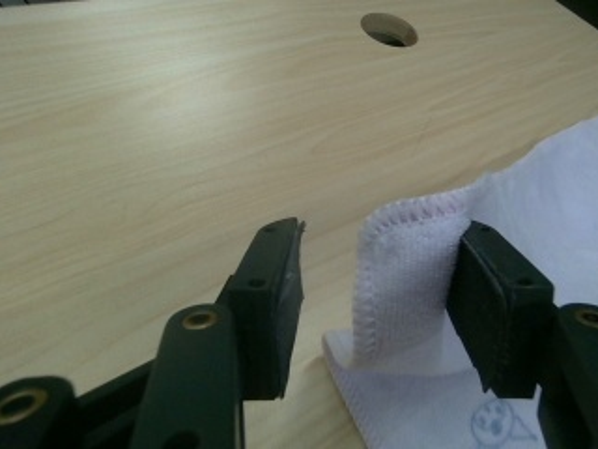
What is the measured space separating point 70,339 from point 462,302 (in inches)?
5.77

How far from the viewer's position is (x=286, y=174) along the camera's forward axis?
0.224m

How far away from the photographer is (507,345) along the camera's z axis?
0.228 feet

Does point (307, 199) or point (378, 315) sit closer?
point (378, 315)

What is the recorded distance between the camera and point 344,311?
183mm

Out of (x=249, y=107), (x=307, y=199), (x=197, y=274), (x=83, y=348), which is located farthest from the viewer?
(x=249, y=107)

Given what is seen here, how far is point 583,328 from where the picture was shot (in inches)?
2.38

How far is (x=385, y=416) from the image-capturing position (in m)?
0.152

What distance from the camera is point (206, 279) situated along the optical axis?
0.601 ft

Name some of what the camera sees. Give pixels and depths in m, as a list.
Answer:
- towel [406,272]: 0.094 m

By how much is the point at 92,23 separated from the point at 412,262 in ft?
0.911

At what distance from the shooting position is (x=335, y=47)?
0.988ft

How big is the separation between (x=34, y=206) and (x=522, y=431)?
227 millimetres

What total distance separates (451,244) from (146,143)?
0.182 meters

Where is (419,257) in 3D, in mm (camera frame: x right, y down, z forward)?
(28, 8, 92)

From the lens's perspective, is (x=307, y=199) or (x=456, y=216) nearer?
(x=456, y=216)

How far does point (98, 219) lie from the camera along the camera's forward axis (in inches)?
7.59

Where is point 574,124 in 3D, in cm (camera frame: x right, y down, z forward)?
(21.4, -7.8, 29.5)
